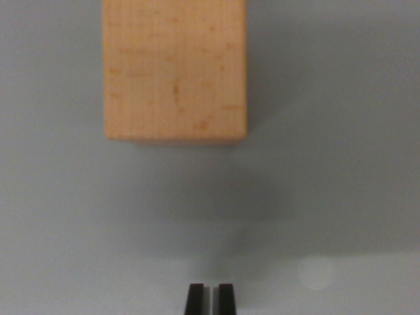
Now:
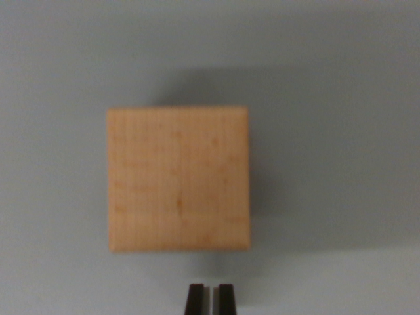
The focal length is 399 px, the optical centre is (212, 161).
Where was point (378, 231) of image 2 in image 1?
[376, 149]
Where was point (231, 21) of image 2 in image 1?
out of view
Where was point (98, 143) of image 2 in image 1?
[95, 59]
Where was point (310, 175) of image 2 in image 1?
[308, 93]
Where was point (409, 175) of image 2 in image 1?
[408, 93]
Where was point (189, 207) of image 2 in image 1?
[185, 94]
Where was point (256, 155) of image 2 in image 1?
[255, 73]
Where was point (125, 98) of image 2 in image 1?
hidden
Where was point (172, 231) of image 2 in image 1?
[168, 119]
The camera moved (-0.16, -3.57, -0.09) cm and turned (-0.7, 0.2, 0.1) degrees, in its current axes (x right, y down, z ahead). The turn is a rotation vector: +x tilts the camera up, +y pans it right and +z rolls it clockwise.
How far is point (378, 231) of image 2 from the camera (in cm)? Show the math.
In image 1: (376, 149)
Lens distortion: small
Without the rotation = (376, 149) rotated by (0.7, -0.2, -0.1) degrees = (374, 144)
Parallax in y = 144 - 231 = -87 px
Pixels from centre = 144 - 161 = -17 px
Depth = (focal length * move down - pixels from centre * move ahead) / parallax = (399 * (-3.57) - (-17) * (-0.09)) / (-87) = (-1424.43 - 1.53) / (-87) = -1425.96 / (-87) = 16.4 cm
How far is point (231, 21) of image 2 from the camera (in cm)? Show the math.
In image 1: out of view, so can't triangulate
Depth ~ 16.4 cm
